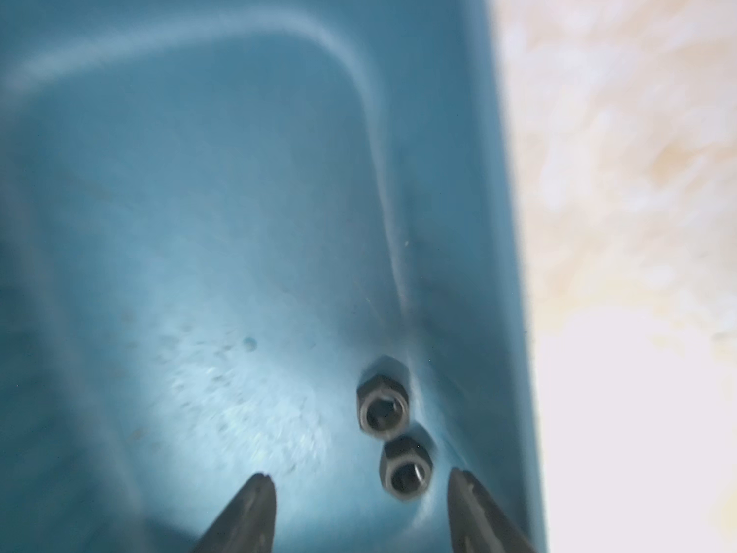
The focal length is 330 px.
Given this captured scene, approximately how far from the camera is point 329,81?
12.6 centimetres

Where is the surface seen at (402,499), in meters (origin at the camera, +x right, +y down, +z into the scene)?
(0.015, 0.090, 0.140)

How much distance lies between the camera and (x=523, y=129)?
13.8 centimetres

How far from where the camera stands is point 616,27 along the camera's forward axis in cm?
13.6

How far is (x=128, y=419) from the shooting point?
13.5 centimetres

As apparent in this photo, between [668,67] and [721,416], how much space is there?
0.155m

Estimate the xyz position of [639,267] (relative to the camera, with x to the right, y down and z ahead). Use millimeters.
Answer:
(121, -4, 150)

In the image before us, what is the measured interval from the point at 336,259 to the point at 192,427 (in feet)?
0.298

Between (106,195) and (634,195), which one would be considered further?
(634,195)

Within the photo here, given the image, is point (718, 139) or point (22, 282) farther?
point (718, 139)

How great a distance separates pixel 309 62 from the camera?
124 millimetres

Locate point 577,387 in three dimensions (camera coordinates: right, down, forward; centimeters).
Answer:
(9.8, 4.9, 15.5)

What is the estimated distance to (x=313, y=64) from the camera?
125 millimetres

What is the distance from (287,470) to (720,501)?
224 millimetres

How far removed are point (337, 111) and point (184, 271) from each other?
8.3 centimetres

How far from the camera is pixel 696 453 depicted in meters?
0.166

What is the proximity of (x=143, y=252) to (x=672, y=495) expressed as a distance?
0.271 meters

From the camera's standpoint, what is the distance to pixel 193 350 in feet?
0.441

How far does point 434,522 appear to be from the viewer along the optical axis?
15.0cm

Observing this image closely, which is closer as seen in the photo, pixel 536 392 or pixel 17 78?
pixel 17 78

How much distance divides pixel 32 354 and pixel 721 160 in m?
0.286
